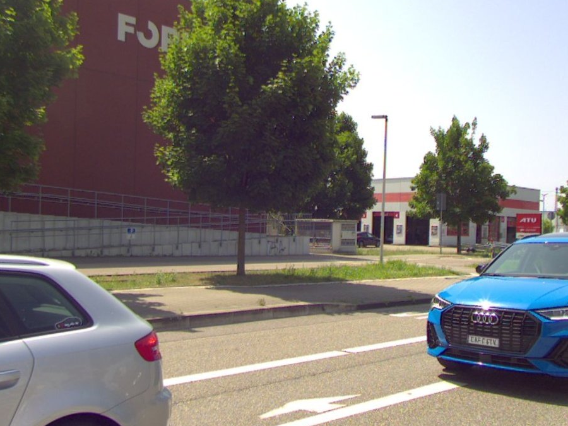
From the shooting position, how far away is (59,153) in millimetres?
25845

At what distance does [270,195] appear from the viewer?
54.2 feet

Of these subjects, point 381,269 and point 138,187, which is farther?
point 138,187

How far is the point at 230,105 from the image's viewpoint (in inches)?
636

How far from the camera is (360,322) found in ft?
37.1

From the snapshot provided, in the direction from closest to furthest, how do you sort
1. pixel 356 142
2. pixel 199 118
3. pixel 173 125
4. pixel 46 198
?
pixel 199 118, pixel 173 125, pixel 46 198, pixel 356 142

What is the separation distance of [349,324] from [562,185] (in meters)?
53.8

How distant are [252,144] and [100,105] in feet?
45.0

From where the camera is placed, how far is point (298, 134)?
59.0 feet

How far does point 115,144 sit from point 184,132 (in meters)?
13.1

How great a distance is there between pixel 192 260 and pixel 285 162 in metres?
8.57

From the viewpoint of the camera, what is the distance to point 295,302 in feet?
41.5

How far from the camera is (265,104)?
51.2 feet

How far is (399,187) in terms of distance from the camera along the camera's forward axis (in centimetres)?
6877

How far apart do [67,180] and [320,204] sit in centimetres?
1945

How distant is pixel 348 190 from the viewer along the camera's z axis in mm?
40594

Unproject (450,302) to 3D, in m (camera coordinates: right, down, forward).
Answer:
(1.77, 0.93, 6.80)

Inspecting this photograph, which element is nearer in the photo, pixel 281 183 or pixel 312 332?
pixel 312 332

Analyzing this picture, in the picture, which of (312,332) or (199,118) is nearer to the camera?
(312,332)

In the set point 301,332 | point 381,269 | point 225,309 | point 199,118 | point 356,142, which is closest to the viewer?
point 301,332

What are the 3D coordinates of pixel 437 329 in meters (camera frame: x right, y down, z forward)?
(1.67, 1.23, 6.96)

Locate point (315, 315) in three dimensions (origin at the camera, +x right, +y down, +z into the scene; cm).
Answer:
(61, 194, 1231)

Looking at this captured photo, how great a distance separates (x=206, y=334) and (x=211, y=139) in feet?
24.3
